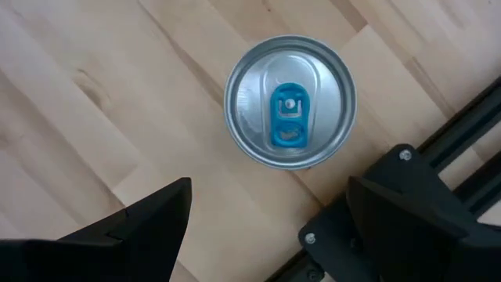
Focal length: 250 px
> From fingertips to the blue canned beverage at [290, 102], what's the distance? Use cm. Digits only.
3.6
